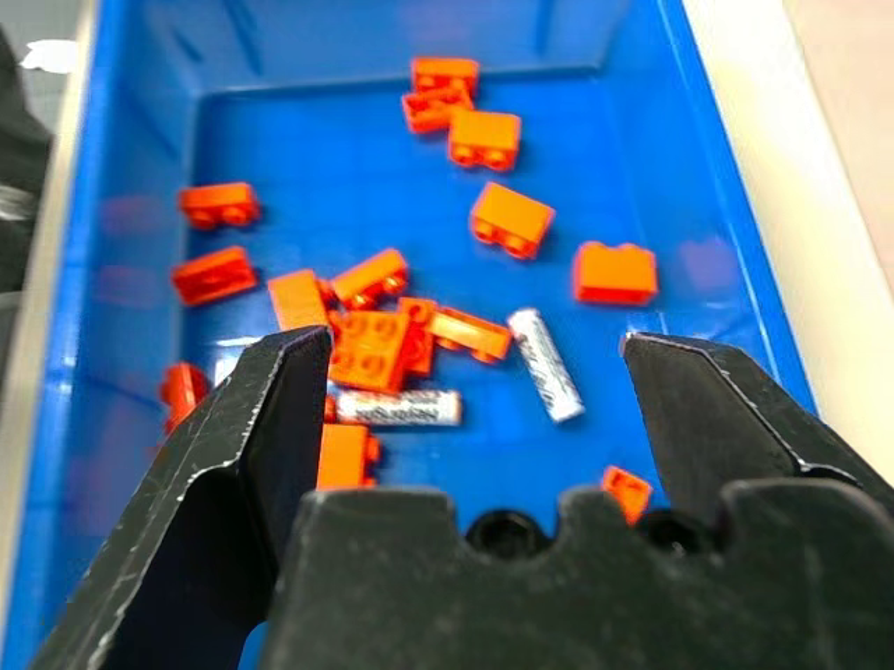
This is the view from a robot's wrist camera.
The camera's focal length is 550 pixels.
### width check, the orange block near (619, 275) vs 2 inches: is it wider
no

